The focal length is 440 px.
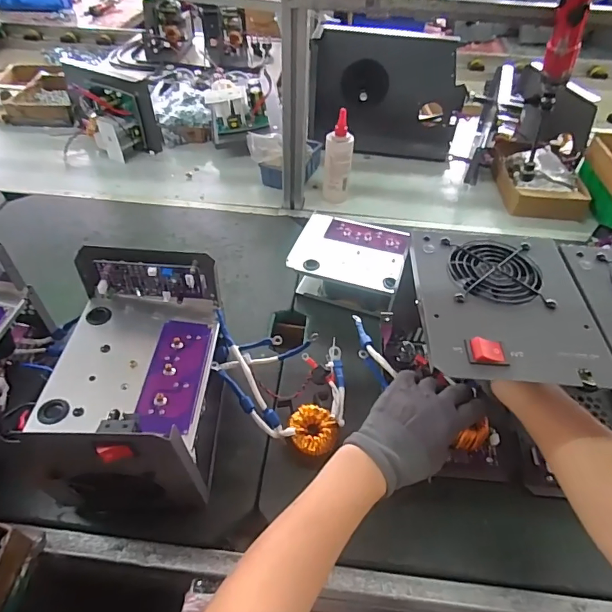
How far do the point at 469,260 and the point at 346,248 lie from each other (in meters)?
0.28

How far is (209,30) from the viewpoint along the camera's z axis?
1537mm

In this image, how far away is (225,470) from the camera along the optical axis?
499mm

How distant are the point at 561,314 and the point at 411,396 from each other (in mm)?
157

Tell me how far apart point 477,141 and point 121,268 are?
0.97 meters

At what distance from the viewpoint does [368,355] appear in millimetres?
530

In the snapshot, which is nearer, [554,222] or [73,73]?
[554,222]

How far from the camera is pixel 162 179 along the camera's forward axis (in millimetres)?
940

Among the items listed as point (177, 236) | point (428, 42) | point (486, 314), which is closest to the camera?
point (486, 314)

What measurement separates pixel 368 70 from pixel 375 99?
0.07 meters

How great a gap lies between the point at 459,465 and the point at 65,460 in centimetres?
40.0

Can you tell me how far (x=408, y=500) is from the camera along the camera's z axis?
1.549 ft

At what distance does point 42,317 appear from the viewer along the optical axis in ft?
1.86

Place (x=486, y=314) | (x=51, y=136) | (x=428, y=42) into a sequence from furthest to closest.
(x=51, y=136), (x=428, y=42), (x=486, y=314)

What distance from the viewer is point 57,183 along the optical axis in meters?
0.94

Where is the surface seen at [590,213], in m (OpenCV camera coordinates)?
(0.571, -0.186, 0.877)

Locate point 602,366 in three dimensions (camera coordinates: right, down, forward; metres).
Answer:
(0.236, 0.048, 0.348)

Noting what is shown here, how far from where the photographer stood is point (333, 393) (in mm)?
548

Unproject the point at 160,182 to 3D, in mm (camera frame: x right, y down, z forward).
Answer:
(-312, -265, 935)

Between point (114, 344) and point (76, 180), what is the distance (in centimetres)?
64.7

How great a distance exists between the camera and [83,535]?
0.47 meters

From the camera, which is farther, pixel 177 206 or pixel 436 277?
pixel 177 206

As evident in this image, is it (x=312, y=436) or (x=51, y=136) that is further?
(x=51, y=136)
